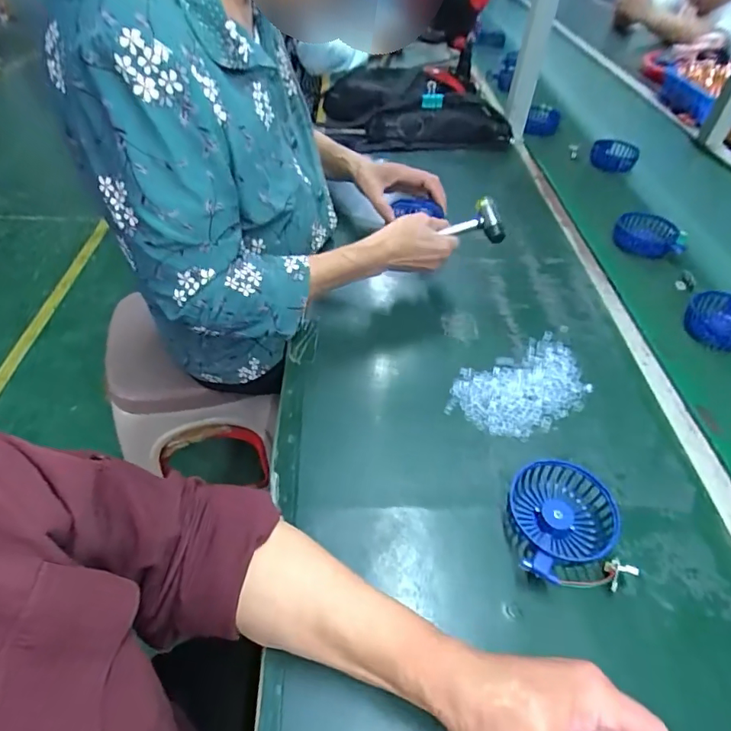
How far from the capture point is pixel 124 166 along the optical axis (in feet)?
1.45

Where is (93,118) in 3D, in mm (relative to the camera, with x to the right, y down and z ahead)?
(-250, -227, 437)

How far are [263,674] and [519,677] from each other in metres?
0.19

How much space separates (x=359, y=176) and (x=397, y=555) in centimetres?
55.6

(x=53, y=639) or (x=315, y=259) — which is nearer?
(x=53, y=639)

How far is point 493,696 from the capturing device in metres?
0.26

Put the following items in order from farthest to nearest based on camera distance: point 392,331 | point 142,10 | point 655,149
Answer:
point 655,149
point 392,331
point 142,10

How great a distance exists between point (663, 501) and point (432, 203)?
0.51 m

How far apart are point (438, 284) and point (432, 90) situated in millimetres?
500

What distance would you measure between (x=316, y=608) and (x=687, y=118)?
4.230 ft

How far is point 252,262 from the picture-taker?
0.52 metres

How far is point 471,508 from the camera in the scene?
17.47 inches

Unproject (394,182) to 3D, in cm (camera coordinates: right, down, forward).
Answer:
(4.3, -27.7, 72.0)

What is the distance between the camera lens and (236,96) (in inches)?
19.65

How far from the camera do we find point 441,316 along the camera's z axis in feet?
2.03

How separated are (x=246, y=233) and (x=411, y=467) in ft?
1.11

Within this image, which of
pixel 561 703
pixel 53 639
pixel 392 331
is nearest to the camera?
pixel 53 639

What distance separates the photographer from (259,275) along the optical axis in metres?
0.51

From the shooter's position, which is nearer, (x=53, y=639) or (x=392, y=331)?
(x=53, y=639)

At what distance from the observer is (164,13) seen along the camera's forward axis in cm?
42.2

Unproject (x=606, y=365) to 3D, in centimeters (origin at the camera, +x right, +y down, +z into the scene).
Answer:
(28.3, 0.0, 55.8)

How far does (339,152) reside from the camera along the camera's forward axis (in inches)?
29.21
